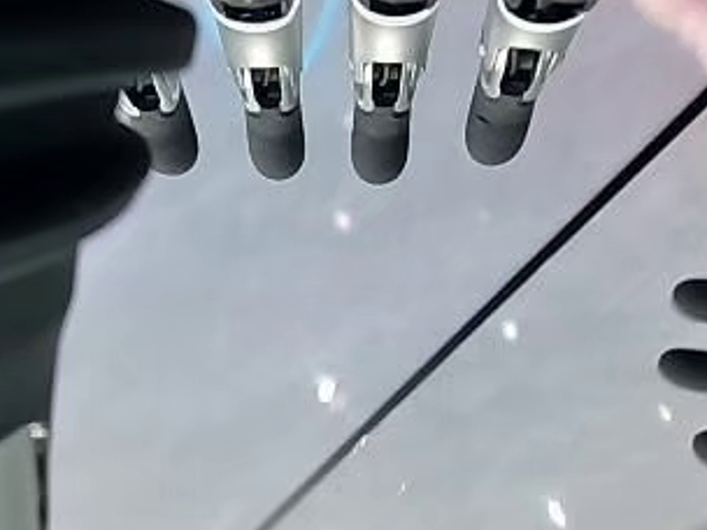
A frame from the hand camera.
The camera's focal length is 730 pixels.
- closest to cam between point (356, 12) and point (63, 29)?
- point (63, 29)
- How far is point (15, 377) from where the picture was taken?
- 7.7cm
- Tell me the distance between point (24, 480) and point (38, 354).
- 2.1cm
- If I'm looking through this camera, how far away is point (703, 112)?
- 24.0cm
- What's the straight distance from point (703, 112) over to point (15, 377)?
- 22.6cm
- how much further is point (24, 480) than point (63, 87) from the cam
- 2.4cm
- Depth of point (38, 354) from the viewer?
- 7.9cm
